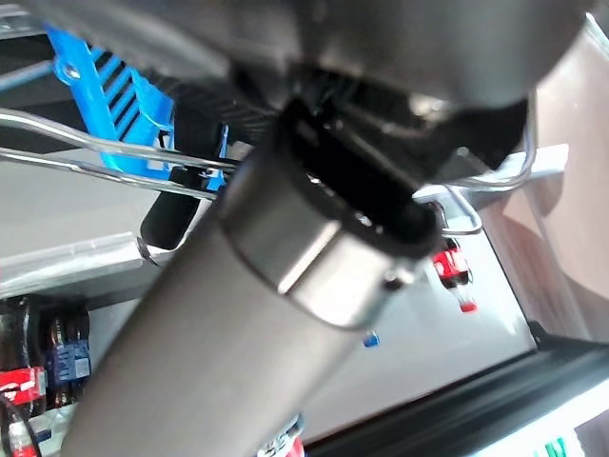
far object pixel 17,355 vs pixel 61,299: Pixel 61,299.
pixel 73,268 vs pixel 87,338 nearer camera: Pixel 73,268.
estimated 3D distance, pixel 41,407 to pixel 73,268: 19.3 cm.
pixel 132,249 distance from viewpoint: 40.7 cm.
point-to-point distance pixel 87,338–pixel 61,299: 10.2 cm.
